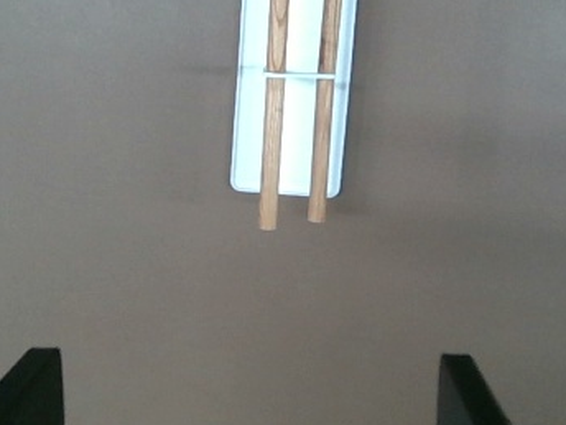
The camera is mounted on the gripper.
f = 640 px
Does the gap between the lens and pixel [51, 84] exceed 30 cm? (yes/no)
yes
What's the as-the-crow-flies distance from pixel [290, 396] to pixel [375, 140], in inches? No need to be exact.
~11 in
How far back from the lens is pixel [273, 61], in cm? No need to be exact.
~47 cm
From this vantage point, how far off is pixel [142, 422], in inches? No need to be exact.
~27 in
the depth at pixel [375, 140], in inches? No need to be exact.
~24 in
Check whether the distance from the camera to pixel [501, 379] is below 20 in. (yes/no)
no
